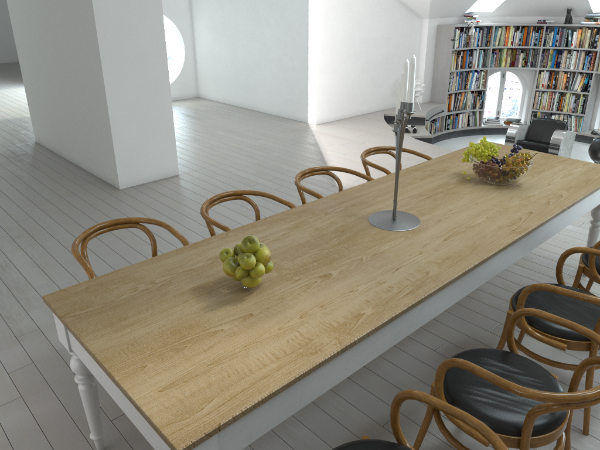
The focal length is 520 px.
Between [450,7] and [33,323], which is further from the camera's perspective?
[450,7]

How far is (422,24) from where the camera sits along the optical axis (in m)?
9.17

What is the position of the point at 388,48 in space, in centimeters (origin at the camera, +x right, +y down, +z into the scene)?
(148, -271, 874)

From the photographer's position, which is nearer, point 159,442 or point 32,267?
point 159,442

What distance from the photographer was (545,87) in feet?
32.0

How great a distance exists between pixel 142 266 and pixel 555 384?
5.64 ft

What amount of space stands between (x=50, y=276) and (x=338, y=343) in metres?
2.79

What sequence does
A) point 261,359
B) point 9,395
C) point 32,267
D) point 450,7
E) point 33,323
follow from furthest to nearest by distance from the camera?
1. point 450,7
2. point 32,267
3. point 33,323
4. point 9,395
5. point 261,359

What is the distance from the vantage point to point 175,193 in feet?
17.5

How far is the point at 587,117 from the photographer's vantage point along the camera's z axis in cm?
957

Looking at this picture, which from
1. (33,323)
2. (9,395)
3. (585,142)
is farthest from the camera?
(585,142)

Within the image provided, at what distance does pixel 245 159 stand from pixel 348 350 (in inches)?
189

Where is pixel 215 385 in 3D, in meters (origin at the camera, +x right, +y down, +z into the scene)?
(-0.25, 0.52, 1.54)

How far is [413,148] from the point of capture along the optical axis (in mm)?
6814

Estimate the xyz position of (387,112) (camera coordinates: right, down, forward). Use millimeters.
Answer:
(1494, -1669, 8918)

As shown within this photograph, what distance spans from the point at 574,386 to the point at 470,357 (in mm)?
383

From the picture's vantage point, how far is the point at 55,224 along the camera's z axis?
460cm

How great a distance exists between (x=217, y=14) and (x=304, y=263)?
7988 millimetres

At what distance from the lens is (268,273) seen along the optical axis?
2163 mm

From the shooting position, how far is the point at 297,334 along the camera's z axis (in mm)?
1774

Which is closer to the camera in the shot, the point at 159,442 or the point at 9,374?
the point at 159,442

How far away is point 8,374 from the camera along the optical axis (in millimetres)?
2791

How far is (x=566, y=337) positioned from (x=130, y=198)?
4114 mm
